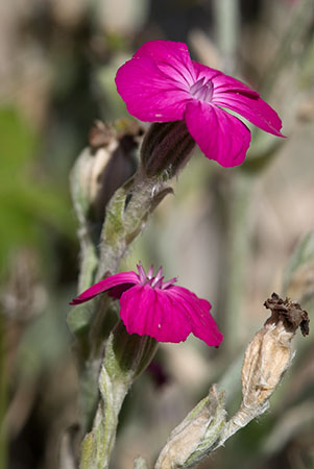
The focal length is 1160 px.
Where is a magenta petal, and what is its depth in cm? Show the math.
Pixel: (150, 92)
Edge pixels: (120, 67), (182, 118)
Size in the image = sqrt((182 - 120)^2 + (118 - 67)^2) = 80 px
True size: about 1.4 cm
Depth = focal length * true size / size in the image = 1160 * 1.4 / 80 = 20.3 cm
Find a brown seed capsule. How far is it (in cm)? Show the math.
Pixel: (271, 350)
Edge pixels: (247, 408), (291, 301)
Size in the image = sqrt((291 - 247)^2 + (408 - 301)^2) = 116 px
True size: about 2.0 cm
Depth = focal length * true size / size in the image = 1160 * 2.0 / 116 = 20.0 cm
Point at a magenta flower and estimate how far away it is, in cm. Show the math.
Pixel: (193, 99)
Edge pixels: (124, 64), (281, 134)
Size in the image = sqrt((281 - 124)^2 + (134 - 64)^2) = 172 px
True size: about 3.0 cm
Depth = focal length * true size / size in the image = 1160 * 3.0 / 172 = 20.2 cm
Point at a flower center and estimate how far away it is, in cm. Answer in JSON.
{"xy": [153, 278], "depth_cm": 20.9}
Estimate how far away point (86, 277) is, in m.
0.23
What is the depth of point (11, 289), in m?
0.29
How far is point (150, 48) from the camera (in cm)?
21.0
